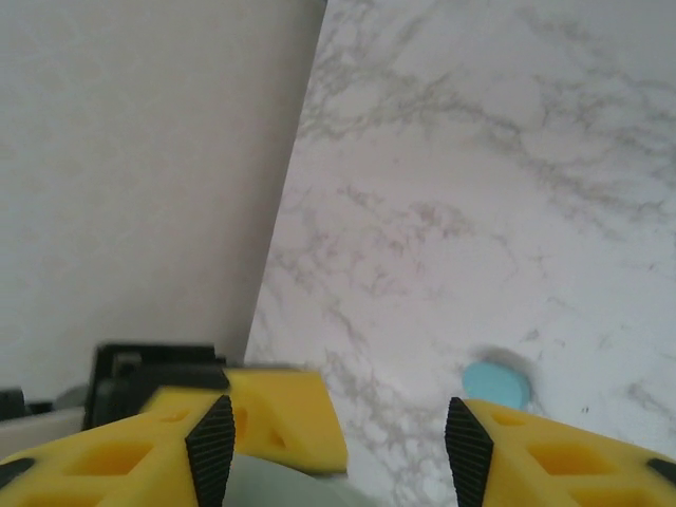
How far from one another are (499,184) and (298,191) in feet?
1.133

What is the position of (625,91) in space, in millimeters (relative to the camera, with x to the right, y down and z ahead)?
(242, -137, 346)

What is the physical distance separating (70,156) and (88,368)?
1.025ft

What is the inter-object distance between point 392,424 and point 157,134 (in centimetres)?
52.3

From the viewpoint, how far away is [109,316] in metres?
0.624

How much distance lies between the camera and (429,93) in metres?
0.500

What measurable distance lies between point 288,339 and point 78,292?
0.312 m

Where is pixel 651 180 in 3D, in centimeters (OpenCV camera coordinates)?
(24.8, -5.8, 32.5)

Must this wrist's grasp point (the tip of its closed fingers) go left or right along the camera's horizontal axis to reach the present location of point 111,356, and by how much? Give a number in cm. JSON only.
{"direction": "left", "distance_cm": 8.7}

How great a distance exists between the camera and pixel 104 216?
0.591m

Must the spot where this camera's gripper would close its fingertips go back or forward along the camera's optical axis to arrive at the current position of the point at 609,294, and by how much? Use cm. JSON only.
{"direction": "forward", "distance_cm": 24.3}

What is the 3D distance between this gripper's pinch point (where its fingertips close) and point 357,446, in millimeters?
471

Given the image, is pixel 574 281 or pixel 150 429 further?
pixel 574 281

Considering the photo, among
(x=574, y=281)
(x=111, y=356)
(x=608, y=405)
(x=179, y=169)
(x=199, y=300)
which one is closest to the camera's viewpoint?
(x=111, y=356)

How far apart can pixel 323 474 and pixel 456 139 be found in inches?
16.80

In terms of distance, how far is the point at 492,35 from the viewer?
0.446 m

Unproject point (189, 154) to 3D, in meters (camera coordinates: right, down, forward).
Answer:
(-0.239, -0.157, 0.656)

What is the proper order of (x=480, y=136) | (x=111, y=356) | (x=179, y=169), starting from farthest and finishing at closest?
(x=179, y=169) > (x=480, y=136) > (x=111, y=356)

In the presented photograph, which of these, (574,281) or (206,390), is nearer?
(206,390)

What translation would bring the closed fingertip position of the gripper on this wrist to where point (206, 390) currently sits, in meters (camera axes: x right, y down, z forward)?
(-0.040, 0.004, 0.026)

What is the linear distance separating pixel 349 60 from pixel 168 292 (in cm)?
46.6

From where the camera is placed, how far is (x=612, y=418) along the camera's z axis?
325 mm

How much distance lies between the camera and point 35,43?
1.645ft

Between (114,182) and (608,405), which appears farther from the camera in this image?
(114,182)

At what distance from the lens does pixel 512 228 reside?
40.4cm

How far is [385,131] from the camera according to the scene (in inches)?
21.61

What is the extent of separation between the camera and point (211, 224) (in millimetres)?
706
